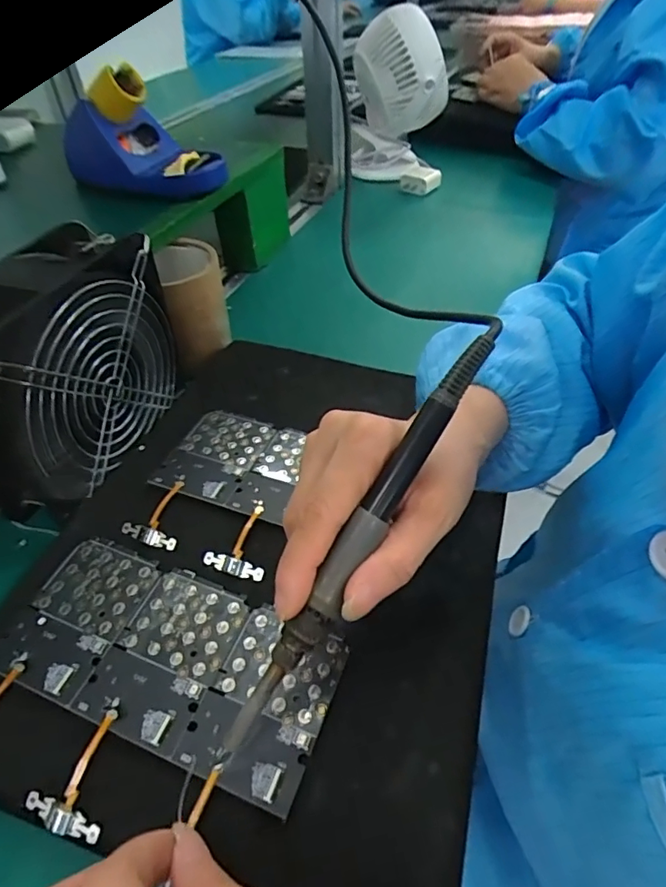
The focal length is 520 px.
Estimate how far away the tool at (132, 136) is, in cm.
46.9
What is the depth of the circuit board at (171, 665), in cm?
25.7
